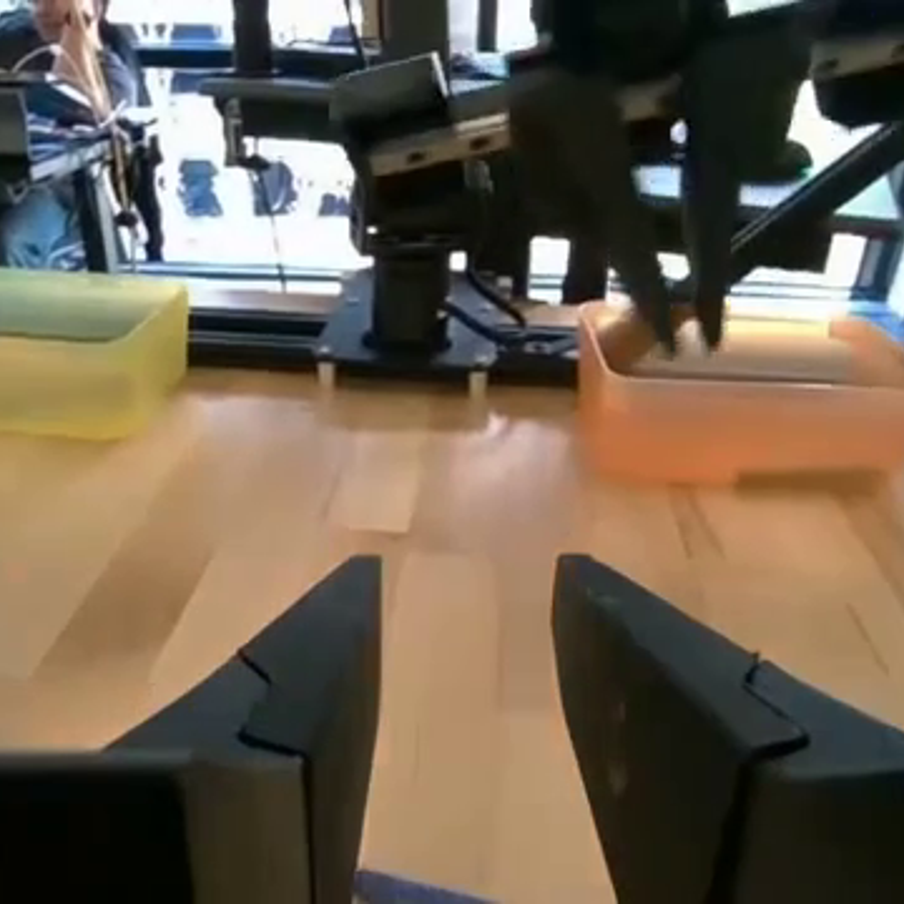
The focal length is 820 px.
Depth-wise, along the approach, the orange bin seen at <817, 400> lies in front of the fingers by 31.4 centimeters.
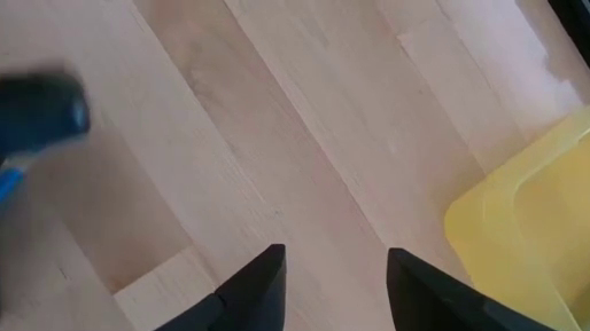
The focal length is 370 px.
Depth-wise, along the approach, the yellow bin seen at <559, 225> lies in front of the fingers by 14.7 centimeters.
